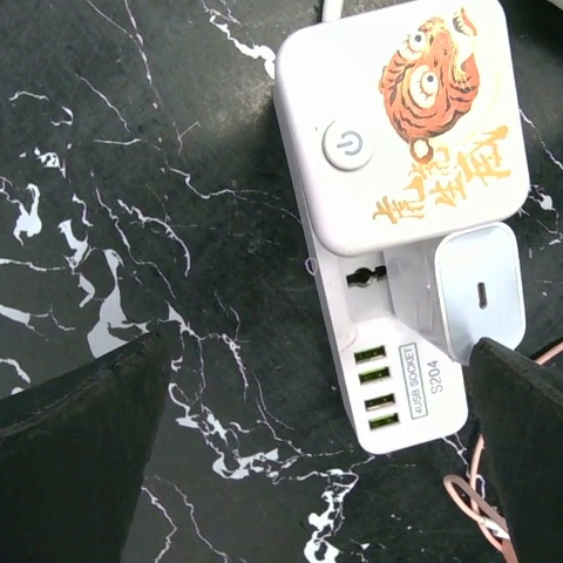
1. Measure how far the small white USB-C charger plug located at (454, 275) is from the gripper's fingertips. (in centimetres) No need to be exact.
4
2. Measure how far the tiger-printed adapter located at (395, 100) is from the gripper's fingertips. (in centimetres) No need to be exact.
7
